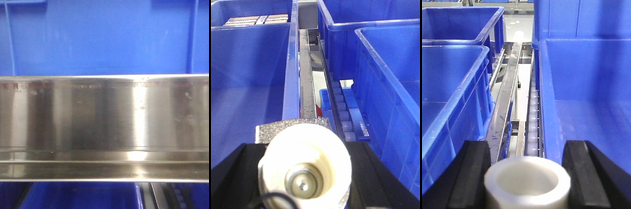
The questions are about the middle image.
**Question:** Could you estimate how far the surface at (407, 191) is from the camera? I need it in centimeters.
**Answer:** Around 7.8cm.

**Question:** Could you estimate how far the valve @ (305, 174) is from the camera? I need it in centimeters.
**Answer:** Around 9.1cm.

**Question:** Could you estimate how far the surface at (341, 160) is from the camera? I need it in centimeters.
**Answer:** Around 8.7cm.

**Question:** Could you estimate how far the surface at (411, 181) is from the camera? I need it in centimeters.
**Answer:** Around 28.5cm.

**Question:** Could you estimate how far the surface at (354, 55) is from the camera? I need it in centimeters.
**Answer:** Around 57.4cm.

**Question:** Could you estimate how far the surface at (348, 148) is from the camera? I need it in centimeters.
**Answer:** Around 10.0cm.

